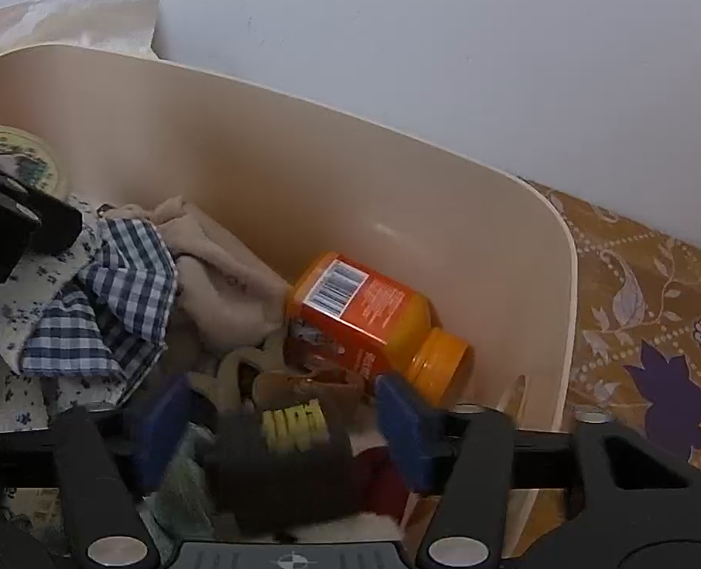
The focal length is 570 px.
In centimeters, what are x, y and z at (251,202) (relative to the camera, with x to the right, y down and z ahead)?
(-4.3, -3.6, 25.6)

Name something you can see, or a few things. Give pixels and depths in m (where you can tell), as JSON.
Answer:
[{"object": "checked cloth", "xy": [111, 294], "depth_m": 0.191}, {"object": "tin", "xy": [10, 164]}]

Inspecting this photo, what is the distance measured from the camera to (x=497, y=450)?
0.286 ft

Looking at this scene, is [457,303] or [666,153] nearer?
[457,303]

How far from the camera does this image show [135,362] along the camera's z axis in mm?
197

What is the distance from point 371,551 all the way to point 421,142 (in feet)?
0.547

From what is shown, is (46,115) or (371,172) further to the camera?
(46,115)

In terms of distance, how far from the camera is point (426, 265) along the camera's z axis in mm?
239

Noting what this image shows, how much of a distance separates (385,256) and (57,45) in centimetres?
17.6

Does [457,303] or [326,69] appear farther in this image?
[326,69]

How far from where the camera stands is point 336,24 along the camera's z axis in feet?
1.191

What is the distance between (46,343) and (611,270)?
0.302 m

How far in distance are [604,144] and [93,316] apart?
326 mm

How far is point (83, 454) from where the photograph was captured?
79 millimetres

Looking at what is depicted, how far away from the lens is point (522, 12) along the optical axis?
12.51 inches

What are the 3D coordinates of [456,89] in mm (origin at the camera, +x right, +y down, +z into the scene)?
(72, -126, 370)

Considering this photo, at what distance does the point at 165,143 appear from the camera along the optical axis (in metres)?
0.249

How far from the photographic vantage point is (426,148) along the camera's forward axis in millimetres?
207
